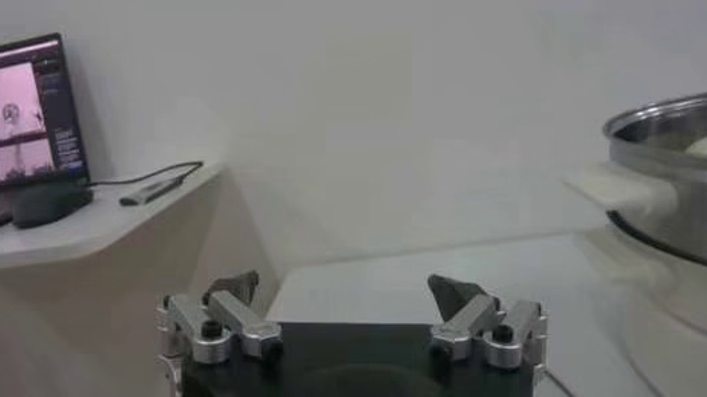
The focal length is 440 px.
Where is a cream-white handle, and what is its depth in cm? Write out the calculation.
Position in the image: (619, 189)
Edge pixels: (571, 173), (674, 209)
Span in the image = √((674 - 571)² + (209 - 173)²) = 109 px
True span ≈ 8.0 cm
Distance = focal length × true span / span in the image = 440 × 8.0 / 109 = 32.3 cm
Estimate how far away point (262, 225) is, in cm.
76.6
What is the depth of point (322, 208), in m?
0.740
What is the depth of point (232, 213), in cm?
77.0
